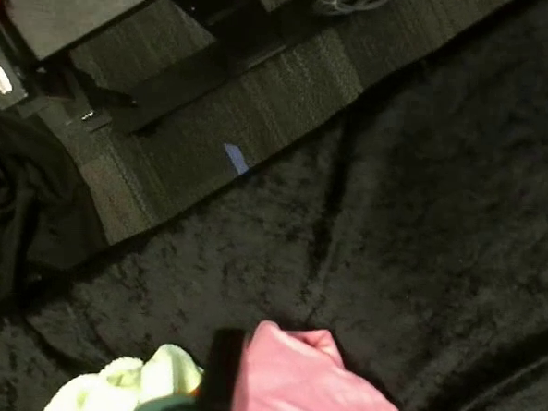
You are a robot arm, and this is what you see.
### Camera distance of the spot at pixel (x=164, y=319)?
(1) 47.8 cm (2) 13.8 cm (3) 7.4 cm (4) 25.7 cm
1

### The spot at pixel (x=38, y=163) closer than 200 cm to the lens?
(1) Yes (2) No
1

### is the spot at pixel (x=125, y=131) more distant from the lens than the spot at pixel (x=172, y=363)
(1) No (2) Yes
2

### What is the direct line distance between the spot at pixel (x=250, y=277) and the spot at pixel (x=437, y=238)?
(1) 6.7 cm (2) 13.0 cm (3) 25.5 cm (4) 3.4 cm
2

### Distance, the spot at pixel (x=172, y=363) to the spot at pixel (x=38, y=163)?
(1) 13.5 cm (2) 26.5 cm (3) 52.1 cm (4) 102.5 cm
4

